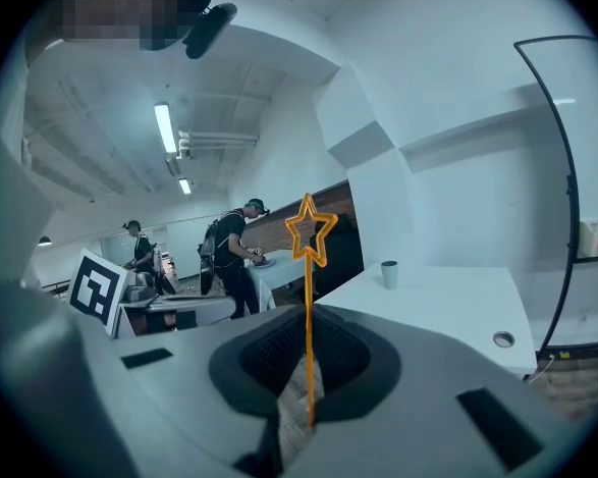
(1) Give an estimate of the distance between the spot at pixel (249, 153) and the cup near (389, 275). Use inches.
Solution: Around 131.2 inches, point to point.
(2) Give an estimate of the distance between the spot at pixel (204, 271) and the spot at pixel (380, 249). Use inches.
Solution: Around 64.3 inches, point to point.
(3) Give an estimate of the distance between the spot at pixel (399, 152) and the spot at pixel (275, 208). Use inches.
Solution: Around 73.9 inches, point to point.
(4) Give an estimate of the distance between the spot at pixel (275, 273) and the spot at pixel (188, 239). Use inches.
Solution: Around 186.1 inches, point to point.
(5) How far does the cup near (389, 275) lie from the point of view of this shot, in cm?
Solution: The camera is 61.7 centimetres from the cup near (389, 275).
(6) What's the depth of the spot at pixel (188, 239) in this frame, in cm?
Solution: Roughly 462.0 centimetres.
